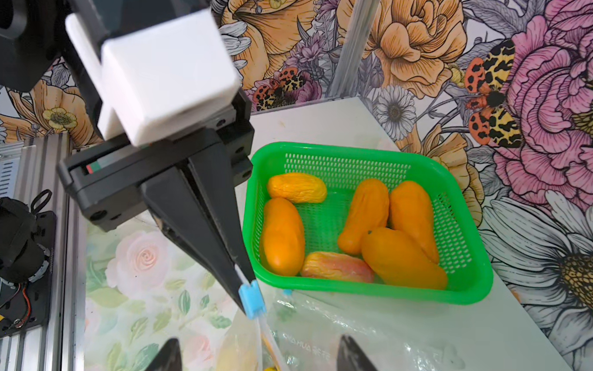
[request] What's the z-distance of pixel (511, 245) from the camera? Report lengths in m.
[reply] 0.557
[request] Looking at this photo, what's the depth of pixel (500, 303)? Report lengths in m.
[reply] 0.557
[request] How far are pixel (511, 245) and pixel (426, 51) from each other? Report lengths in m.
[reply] 0.365
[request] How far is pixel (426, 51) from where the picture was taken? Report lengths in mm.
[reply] 610
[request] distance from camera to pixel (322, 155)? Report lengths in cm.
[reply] 57.0
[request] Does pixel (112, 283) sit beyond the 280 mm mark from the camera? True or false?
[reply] True.
